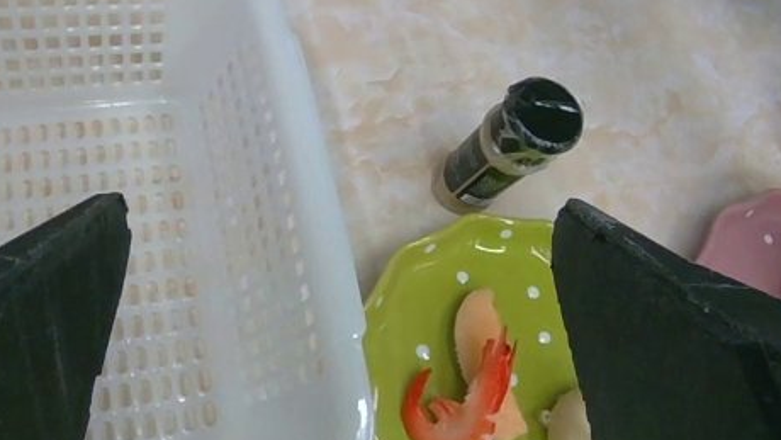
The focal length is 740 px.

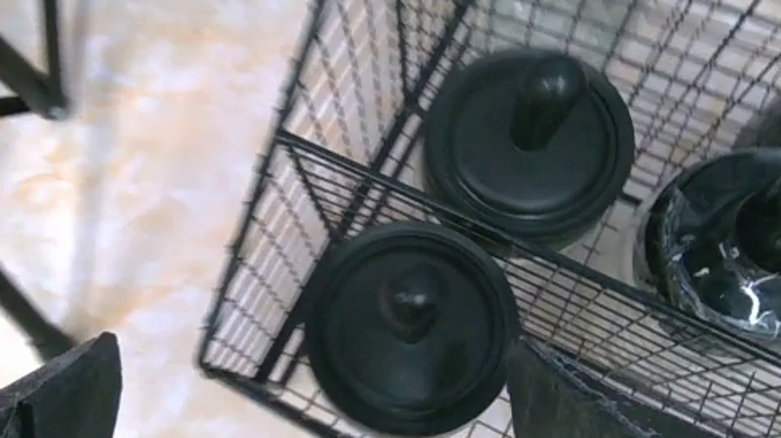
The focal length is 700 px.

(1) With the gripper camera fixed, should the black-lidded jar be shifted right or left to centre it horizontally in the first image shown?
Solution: left
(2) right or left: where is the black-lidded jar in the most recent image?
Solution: right
